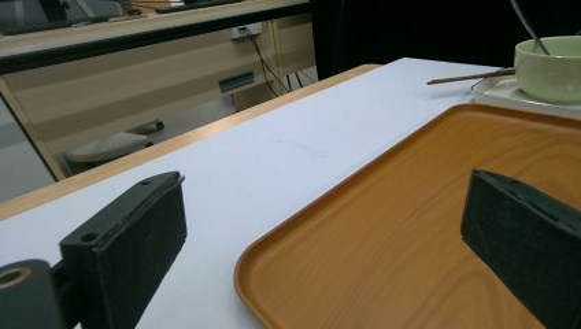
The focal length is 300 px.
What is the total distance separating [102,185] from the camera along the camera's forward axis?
0.34 meters

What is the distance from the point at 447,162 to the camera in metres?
0.30

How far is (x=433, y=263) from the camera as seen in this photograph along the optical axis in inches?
7.73

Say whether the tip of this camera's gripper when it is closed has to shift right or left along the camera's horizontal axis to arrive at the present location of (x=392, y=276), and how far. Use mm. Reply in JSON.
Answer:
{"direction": "right", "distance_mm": 56}

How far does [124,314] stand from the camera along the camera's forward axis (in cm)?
6.4

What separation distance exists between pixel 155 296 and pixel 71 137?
4.098 ft

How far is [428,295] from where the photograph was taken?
0.18 m

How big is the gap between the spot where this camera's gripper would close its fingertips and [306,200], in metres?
0.16

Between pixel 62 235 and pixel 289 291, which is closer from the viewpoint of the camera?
pixel 289 291

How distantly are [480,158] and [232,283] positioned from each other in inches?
10.34

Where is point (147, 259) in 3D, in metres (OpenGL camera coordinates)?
(-0.035, -0.023, -0.072)

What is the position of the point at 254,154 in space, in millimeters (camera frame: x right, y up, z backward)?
(-44, 12, -365)

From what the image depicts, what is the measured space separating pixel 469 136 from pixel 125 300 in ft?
1.20

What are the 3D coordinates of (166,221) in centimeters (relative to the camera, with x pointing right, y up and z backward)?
(-3.4, -1.6, -8.1)

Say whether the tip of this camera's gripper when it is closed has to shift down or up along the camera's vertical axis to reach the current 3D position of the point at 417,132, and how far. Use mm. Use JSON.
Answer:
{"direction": "up", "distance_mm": 43}

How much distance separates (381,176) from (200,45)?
1289mm

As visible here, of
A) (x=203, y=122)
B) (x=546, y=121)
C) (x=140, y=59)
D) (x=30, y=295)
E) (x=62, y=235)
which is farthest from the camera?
(x=203, y=122)

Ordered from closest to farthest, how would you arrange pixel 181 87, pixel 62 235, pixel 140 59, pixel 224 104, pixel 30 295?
pixel 30 295
pixel 62 235
pixel 140 59
pixel 181 87
pixel 224 104

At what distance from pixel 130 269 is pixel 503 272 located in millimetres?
92

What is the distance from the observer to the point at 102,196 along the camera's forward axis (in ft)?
1.05

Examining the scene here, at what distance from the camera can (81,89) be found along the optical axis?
3.704ft

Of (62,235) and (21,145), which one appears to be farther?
(21,145)

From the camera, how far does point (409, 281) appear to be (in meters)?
0.19

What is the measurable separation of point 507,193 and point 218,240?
21.1 cm

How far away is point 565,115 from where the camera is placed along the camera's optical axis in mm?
339

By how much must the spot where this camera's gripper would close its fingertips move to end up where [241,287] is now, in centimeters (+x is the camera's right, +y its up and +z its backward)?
(-4.2, -7.2, -7.7)

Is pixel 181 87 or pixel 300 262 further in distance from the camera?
pixel 181 87
